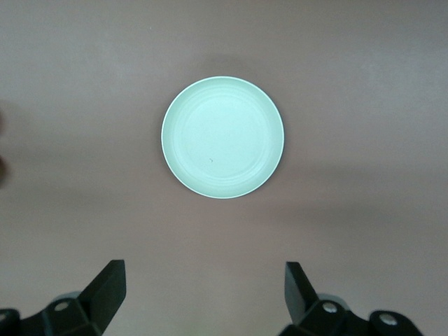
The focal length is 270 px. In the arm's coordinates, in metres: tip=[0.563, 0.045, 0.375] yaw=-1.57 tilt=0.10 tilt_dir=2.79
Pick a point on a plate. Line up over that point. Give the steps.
Plate: at (222, 136)
Where the gripper would land: (224, 160)
Error right in the picture ≈ -0.003 m
Error up in the picture ≈ 0.047 m
Picture right, in the arm's axes = (cos(yaw), sin(yaw)) = (cos(-1.57), sin(-1.57)) = (0.001, -1.000)
Picture up, in the arm's axes = (-sin(yaw), cos(yaw)) = (1.000, 0.001)
Move = error right * picture right + error up * picture up = -0.003 * (0.001, -1.000) + 0.047 * (1.000, 0.001) = (0.047, 0.003) m
New position = tip + move = (0.563, 0.045) + (0.047, 0.003) = (0.610, 0.048) m
Length of the move = sqrt(0.047^2 + 0.003^2) = 0.047 m
Lined up before the move (within 0.02 m)? 0.047 >= 0.02, so no
